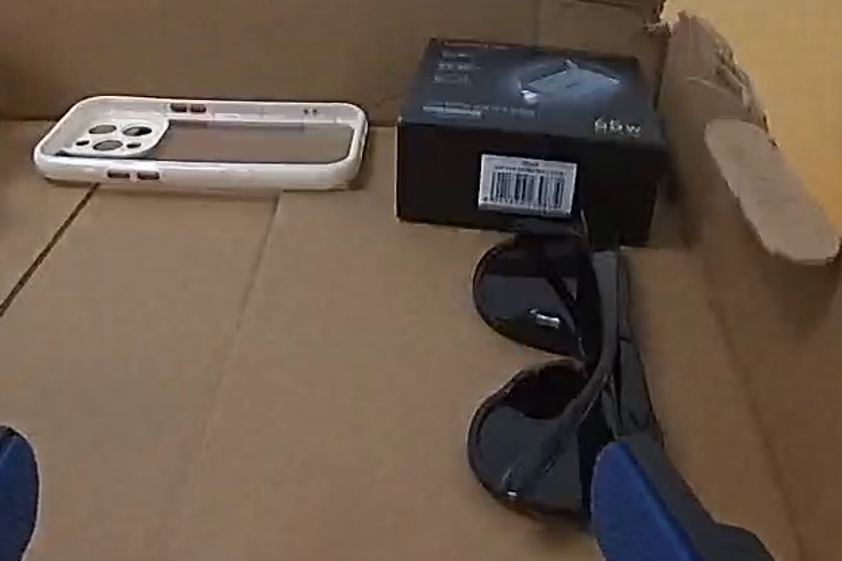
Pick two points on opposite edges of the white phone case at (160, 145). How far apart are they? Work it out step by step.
True size ≈ 15.3 cm
Opposite edges: (38, 142), (364, 150)
Apparent size = √((364 - 38)² + (150 - 142)²) = 326 px
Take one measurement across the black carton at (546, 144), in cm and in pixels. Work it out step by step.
True size ≈ 10.2 cm
Opposite edges: (397, 129), (669, 157)
Apparent size = √((669 - 397)² + (157 - 129)²) = 273 px
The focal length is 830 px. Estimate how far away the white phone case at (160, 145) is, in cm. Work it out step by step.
Distance = focal length · true size / apparent size = 830 · 15.3 / 326 = 39.0 cm
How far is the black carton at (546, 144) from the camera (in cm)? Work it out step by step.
Distance = focal length · true size / apparent size = 830 · 10.2 / 273 = 31.0 cm
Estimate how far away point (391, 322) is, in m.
0.273
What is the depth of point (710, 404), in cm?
22.9
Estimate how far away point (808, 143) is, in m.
0.399
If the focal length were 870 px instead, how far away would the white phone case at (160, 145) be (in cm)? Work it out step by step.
Distance = focal length · true size / apparent size = 870 · 15.3 / 326 = 40.8 cm
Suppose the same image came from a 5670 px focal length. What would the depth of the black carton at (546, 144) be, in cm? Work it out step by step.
Distance = focal length · true size / apparent size = 5670 · 10.2 / 273 = 211.8 cm
